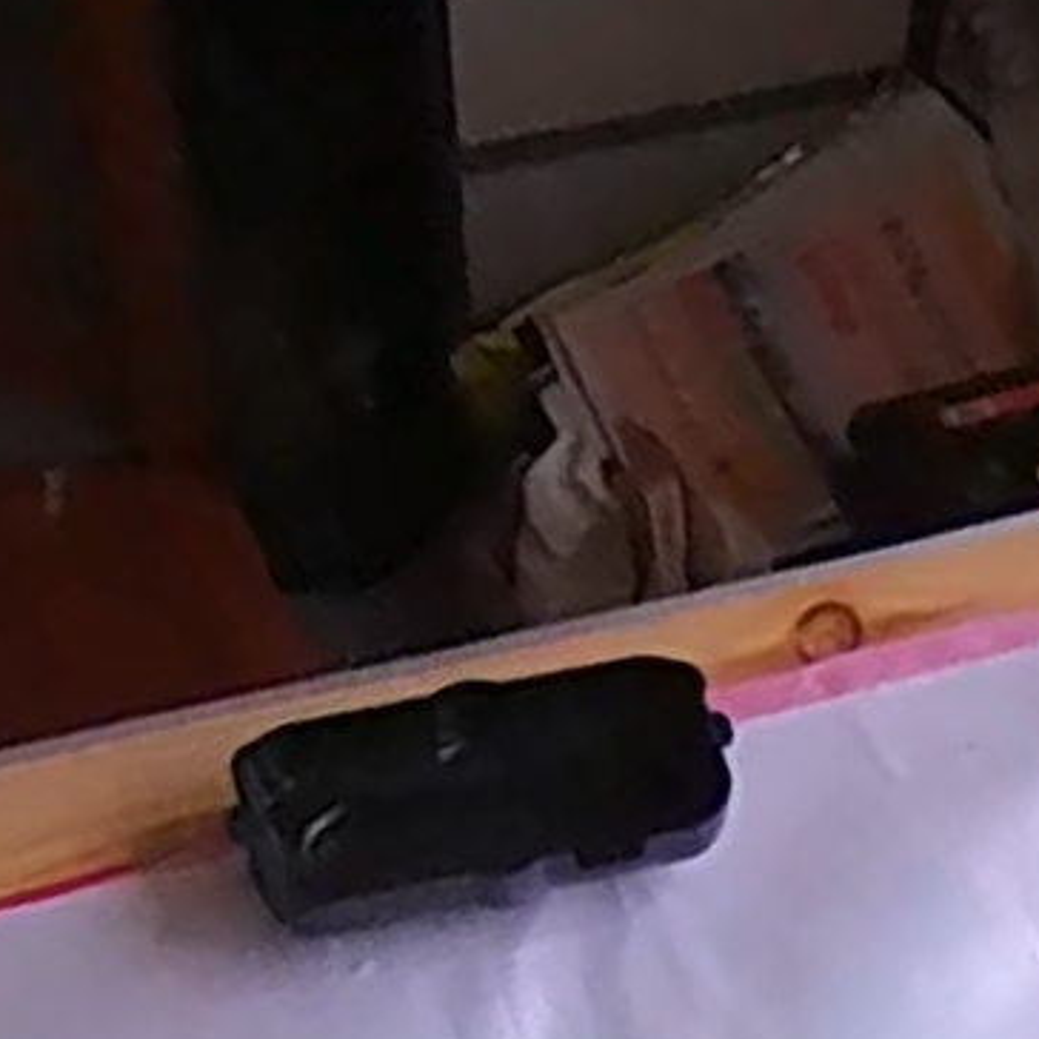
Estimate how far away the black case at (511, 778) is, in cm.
46.3
